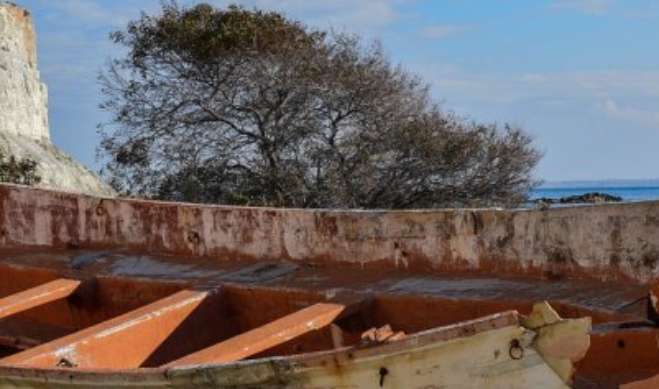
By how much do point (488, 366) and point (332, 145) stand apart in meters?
13.1

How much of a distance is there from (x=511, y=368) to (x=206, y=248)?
3564 millimetres

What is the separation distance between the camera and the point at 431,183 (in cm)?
1655

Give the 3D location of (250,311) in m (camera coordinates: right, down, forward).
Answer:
(-0.40, 0.60, 6.09)

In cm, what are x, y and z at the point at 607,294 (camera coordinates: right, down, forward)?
(125, 45, 547)

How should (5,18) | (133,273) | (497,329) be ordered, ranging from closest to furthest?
1. (497,329)
2. (133,273)
3. (5,18)

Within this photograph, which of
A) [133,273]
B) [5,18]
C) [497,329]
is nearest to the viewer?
[497,329]

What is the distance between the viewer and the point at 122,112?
17548mm

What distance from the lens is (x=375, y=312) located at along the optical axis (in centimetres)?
570

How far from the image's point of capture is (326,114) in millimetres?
16960

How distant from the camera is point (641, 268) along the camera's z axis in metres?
5.54

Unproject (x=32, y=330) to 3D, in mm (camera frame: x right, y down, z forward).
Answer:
(-1664, 764, 6581)

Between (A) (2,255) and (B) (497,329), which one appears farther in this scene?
(A) (2,255)

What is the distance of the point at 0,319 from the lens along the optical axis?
6543 mm

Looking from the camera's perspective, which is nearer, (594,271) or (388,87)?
(594,271)

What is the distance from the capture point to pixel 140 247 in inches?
287

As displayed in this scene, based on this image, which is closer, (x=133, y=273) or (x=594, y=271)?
(x=594, y=271)

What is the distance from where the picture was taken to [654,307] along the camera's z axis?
4464 millimetres

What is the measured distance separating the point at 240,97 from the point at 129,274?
1043 cm

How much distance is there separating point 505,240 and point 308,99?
36.3 feet

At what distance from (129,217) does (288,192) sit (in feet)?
29.1

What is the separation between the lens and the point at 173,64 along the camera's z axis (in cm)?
1756

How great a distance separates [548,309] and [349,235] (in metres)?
2.95
